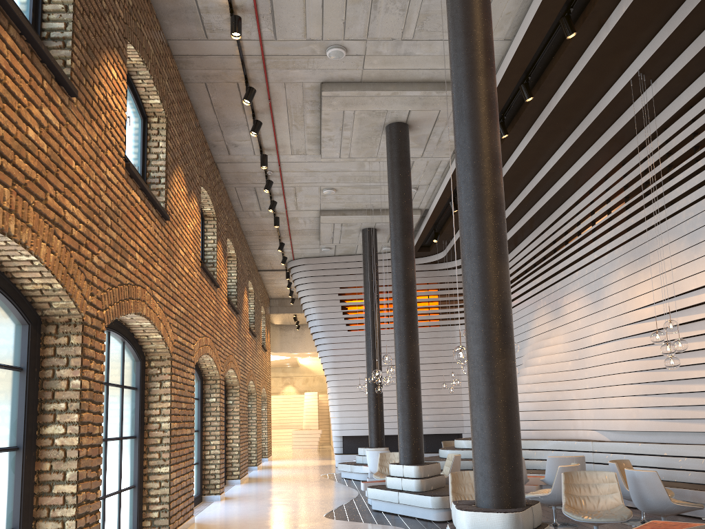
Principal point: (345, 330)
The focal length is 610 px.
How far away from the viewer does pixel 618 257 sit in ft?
31.2

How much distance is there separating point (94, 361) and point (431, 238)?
40.6 ft

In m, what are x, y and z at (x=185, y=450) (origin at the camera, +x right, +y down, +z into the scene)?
(-2.15, 1.62, 8.16)

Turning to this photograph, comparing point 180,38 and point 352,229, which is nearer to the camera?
point 180,38

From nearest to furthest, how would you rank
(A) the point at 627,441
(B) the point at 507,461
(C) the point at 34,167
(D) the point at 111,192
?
(C) the point at 34,167 < (B) the point at 507,461 < (D) the point at 111,192 < (A) the point at 627,441

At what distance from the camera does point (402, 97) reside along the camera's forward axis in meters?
8.85

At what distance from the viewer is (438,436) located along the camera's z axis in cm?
1746

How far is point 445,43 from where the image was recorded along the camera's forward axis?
308 inches

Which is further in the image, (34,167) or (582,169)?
(582,169)

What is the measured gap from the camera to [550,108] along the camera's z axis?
892cm

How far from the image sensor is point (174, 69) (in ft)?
26.4

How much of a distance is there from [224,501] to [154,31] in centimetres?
757

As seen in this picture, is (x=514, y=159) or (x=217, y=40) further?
(x=514, y=159)

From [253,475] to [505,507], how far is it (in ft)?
39.8

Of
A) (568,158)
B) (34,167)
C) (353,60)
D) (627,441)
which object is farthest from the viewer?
(568,158)

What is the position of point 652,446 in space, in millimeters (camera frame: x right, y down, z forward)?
(4534, 1720, 8968)

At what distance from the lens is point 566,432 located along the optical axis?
36.5 feet

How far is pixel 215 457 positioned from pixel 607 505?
6935 mm

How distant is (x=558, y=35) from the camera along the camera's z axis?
7.63 m

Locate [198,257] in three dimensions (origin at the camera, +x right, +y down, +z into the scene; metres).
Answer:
(-2.27, -1.12, 9.38)

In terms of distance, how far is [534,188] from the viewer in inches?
451

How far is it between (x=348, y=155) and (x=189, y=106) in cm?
294

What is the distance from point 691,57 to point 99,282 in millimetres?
6936
